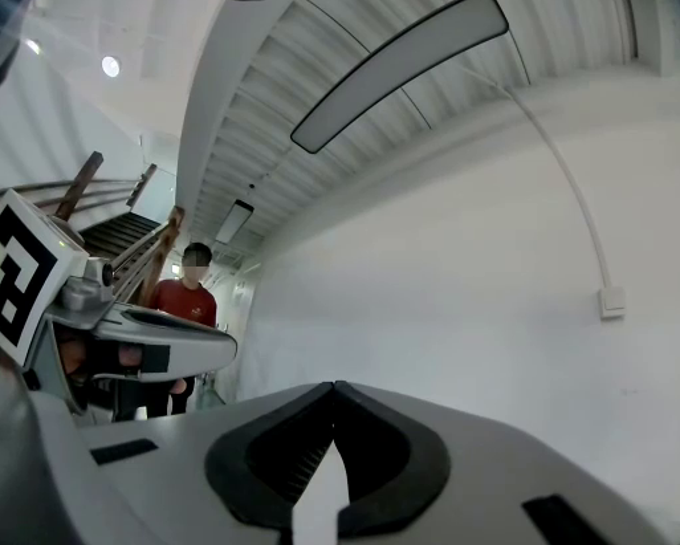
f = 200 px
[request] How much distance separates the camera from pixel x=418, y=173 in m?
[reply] 0.89 m
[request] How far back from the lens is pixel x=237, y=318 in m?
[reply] 2.28 m
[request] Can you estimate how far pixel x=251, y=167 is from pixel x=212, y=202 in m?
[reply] 0.77 m
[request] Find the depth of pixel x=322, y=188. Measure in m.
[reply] 1.54 m
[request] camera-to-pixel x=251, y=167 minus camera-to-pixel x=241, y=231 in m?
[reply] -1.04 m
